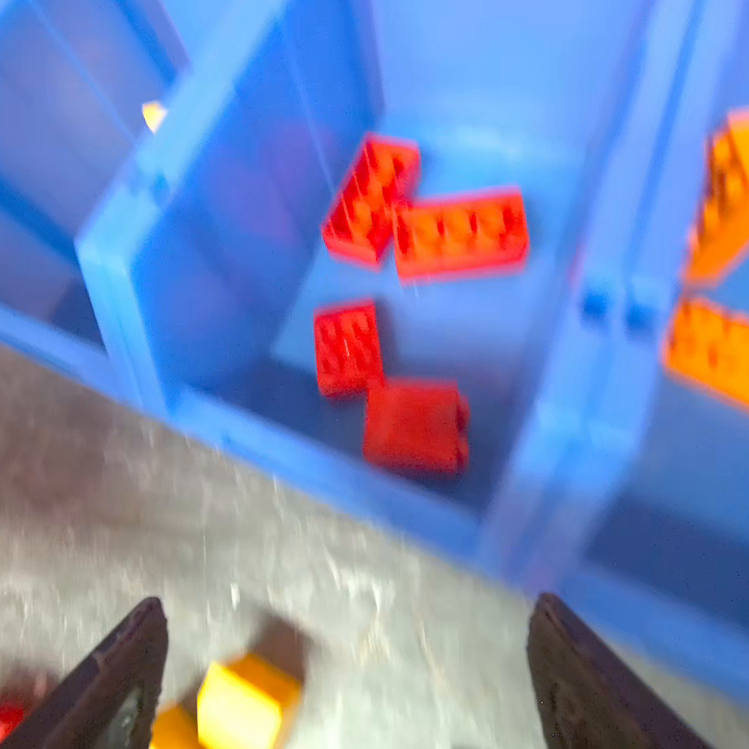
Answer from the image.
[request] What's the camera depth reading for the yellow lego @ [248, 700]? In cm, please.
[reply] That's 17.2 cm.
[request] Quick one: is the red lego @ [382, 178] under 2 cm wide? (yes/no)
[reply] no
[request] The red lego @ [382, 178] from the yellow lego @ [248, 700], distance? In cm, please.
[reply] It's about 23.5 cm.
[request] What is the real-world size of the red lego @ [382, 178] at its longest? In cm, please.
[reply] 7.1 cm, roughly.
[request] What's the camera's distance to the red lego @ [382, 178]? In cm, please.
[reply] That's 24.9 cm.
